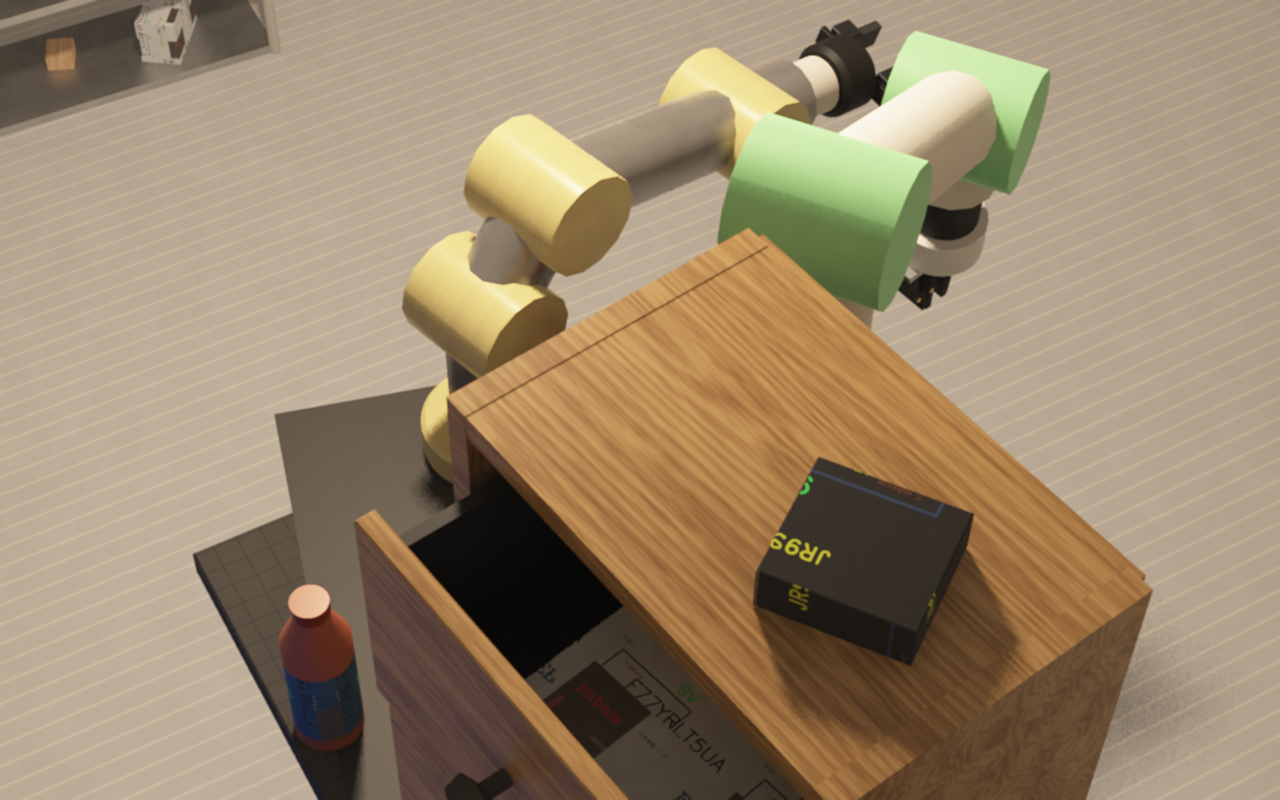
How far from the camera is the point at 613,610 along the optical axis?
4.015 ft

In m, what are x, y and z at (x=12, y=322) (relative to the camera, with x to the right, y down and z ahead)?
(-0.889, -0.110, 3.188)

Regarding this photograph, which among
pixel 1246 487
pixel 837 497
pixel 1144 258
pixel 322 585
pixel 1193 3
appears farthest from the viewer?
pixel 1193 3

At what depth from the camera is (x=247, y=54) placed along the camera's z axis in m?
3.55

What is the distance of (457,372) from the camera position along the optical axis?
186.1cm

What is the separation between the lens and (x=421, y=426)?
194.0 cm

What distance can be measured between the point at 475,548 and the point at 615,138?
0.76 meters

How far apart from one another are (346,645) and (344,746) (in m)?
0.12

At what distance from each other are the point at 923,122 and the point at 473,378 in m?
0.51

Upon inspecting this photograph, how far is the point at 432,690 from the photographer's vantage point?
110.7cm

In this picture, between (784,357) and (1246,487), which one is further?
(1246,487)

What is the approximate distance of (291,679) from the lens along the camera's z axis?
170.1 cm

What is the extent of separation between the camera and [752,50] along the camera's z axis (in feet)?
11.76

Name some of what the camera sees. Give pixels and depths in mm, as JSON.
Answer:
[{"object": "bottle", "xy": [321, 672], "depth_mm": 1682}]

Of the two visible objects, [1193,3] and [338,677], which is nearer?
[338,677]

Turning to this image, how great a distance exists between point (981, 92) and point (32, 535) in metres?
1.73

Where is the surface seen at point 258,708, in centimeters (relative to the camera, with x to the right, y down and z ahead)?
(-47.1, 38.1, 277.8)

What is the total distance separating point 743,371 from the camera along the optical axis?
1.12m
